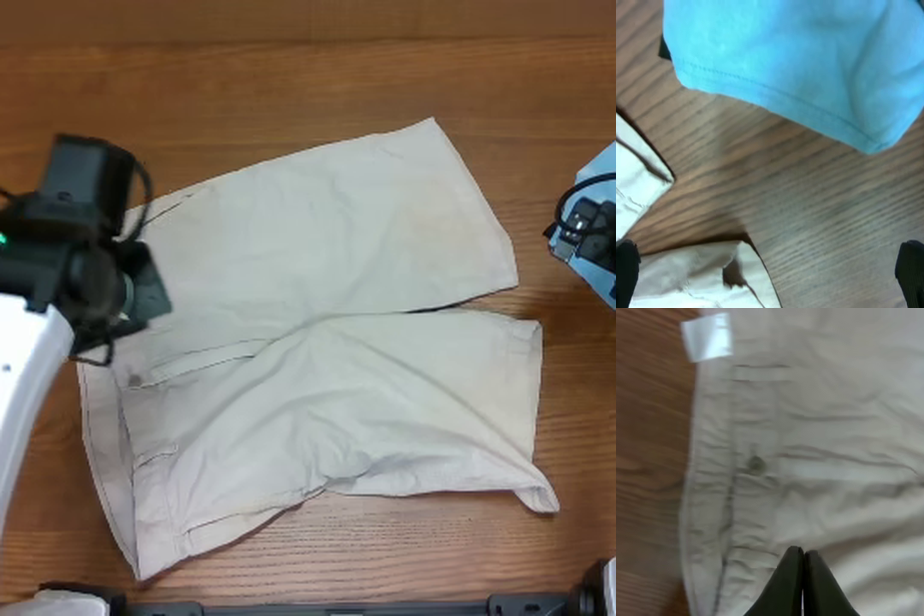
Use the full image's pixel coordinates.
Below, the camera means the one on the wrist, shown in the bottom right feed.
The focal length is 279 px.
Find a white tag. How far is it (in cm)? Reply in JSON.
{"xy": [707, 336], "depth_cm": 25.6}
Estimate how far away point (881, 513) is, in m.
0.305
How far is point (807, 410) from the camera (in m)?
0.277
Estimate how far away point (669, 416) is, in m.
0.269
